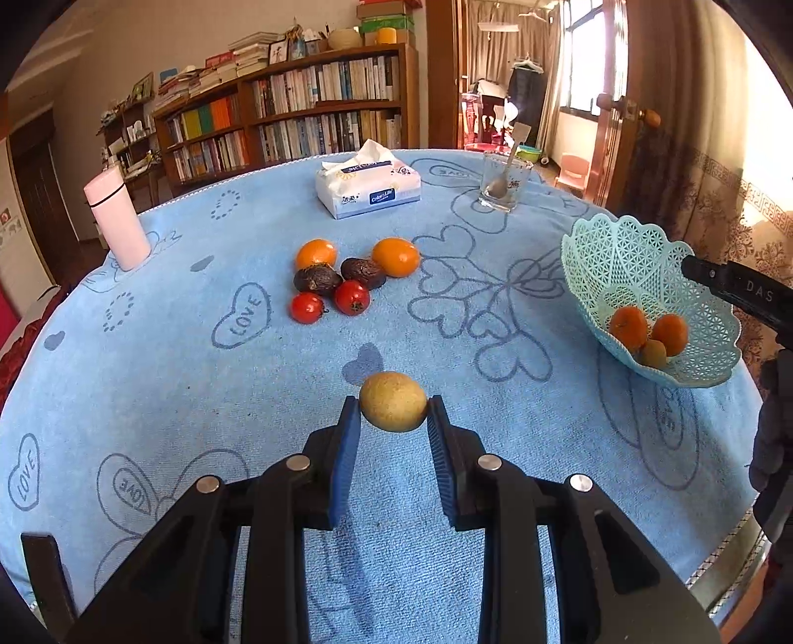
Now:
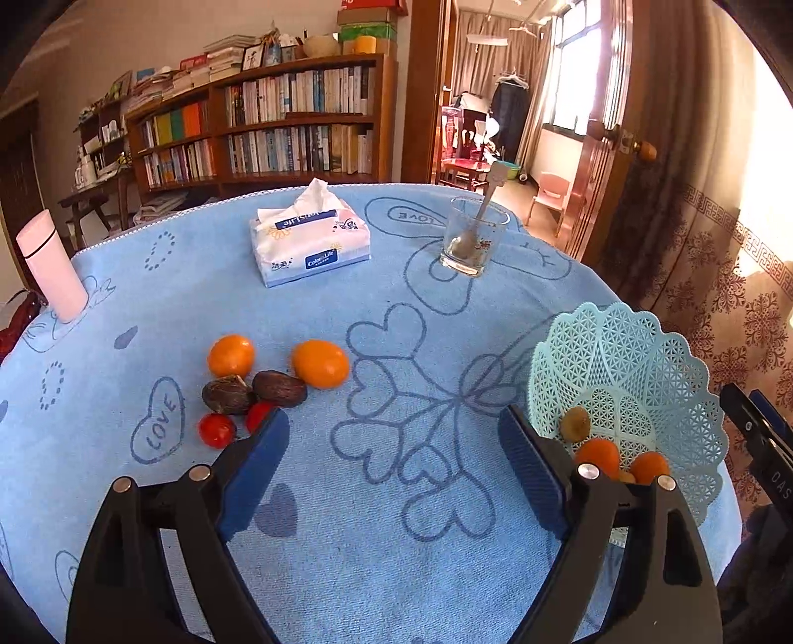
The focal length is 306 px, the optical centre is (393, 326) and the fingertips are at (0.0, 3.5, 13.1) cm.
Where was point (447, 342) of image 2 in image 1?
[493, 249]
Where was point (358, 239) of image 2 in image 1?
[412, 181]
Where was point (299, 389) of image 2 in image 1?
[380, 270]
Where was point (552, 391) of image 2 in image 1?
[582, 279]
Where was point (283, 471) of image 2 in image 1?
[369, 333]
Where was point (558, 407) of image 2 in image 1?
[589, 294]
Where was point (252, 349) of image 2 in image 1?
[335, 250]
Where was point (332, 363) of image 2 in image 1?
[406, 254]
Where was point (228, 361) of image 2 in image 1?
[316, 256]
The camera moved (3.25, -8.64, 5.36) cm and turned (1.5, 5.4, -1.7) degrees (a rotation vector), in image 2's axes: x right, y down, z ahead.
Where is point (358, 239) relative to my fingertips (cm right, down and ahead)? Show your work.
Match in image 1: (412, 181)
Lens distortion: too large to triangulate
Depth ≈ 32.7 cm
Right of the camera ≈ -3.8 cm
Down from the camera ≈ -9.7 cm
Offset = (right, down, depth) - fingertips = (-3.8, -9.7, 32.7) - (0.0, 3.5, 13.1) = (-3.8, -13.2, 19.6) cm
Would closing now pinch that exact spot? no
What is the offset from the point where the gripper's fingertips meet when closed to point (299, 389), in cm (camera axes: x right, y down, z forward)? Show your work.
Match in image 1: (380, 270)
Lens distortion: small
With the camera's turn undone = (380, 270) rotated by (-1.5, -5.4, 1.7) degrees = (353, 277)
Disparity in y = 277 - 389 = -112 px
Pixels from centre = 277 - 326 = -49 px
Depth = (focal length × move down - pixels from centre × move ahead) / disparity = (306 × (-8.64) - (-49) × 5.36) / (-112) = (-2643.84 - (-262.64)) / (-112) = -2381.2 / (-112) = 21.3 cm
Right of the camera ≈ -6.9 cm
Down from the camera ≈ 4.5 cm
Offset = (right, down, depth) - fingertips = (-6.9, 4.5, 21.3) - (0.0, 3.5, 13.1) = (-6.9, 1.0, 8.2) cm
Would closing now pinch that exact spot? no
